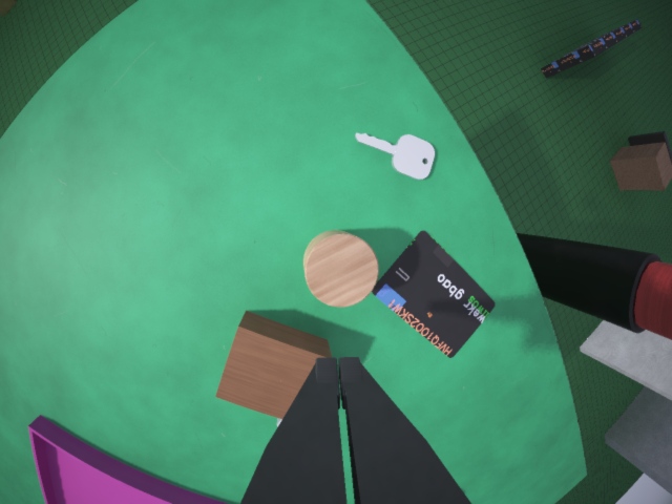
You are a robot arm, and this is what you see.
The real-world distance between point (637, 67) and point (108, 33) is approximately 258.8 cm.
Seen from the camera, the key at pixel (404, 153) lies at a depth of 19.5 cm.
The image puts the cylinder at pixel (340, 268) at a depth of 16.8 cm.
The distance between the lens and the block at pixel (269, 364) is 17.5 cm.
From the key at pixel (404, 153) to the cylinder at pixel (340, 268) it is 8.6 cm.
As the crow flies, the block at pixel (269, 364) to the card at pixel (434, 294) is 11.8 cm.
